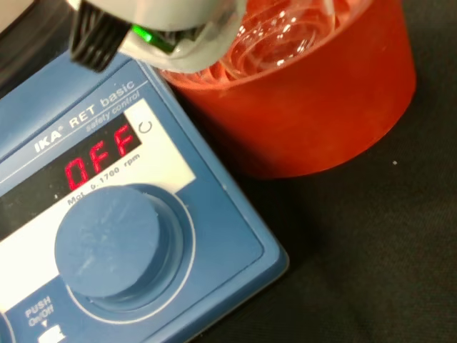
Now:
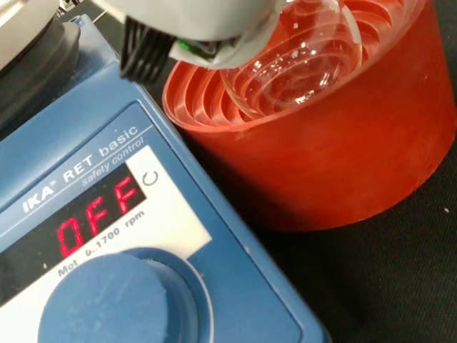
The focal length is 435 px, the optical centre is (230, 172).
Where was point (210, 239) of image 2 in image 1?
[194, 177]
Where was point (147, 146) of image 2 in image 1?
[142, 99]
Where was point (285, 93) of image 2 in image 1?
[267, 57]
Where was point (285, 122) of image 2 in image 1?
[261, 82]
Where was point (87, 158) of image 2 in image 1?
[90, 108]
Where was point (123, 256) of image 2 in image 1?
[123, 188]
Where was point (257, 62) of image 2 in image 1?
[241, 27]
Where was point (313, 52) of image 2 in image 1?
[293, 19]
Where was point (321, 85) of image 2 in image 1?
[299, 50]
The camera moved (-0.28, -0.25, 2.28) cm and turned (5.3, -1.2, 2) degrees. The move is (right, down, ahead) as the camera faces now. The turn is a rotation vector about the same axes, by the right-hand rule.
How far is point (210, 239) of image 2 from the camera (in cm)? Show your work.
Match in image 1: (194, 177)
Lens distortion: small
Corrected for the turn = (194, 177) rotated by (-5.3, 1.2, -2) degrees = (204, 218)
Disparity in y = 218 − 239 = -21 px
Pixels from centre = 218 − 172 = 46 px
Depth = (focal length × move down − pixels from centre × move ahead) ÷ disparity = (435 × (-0.25) − 46 × 2.28) ÷ (-21) = (-108.75 − 104.88) ÷ (-21) = -213.63 ÷ (-21) = 10.2 cm
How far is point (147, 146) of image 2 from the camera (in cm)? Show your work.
Match in image 1: (142, 99)
Lens distortion: small
Corrected for the turn = (142, 99) rotated by (-5.3, 1.2, -2) degrees = (151, 143)
Disparity in x = 151 − 147 = 4 px, too small to triangulate
Estimated depth ≈ 13.1 cm
